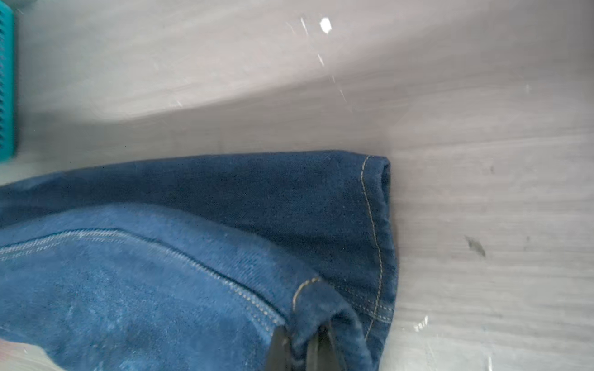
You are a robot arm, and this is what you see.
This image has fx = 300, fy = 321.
The distance between the camera and point column 117, row 99 comes out to 33.0 cm.
Of the two, point column 434, row 359 and point column 583, row 249, the one nearest the camera is point column 583, row 249.
Checking point column 216, row 63 against point column 418, row 311, the one with less depth is point column 418, row 311.
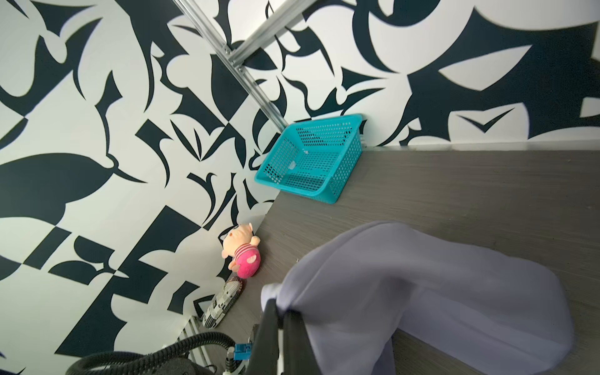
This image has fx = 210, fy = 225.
The distance between the camera and point column 455, row 57 comes out to 37.8 cm.
Of the two, point column 102, row 107 and point column 415, row 59, the one nearest the camera is point column 415, row 59.
Checking point column 169, row 39 against point column 521, row 166, the one with less depth is point column 521, row 166.
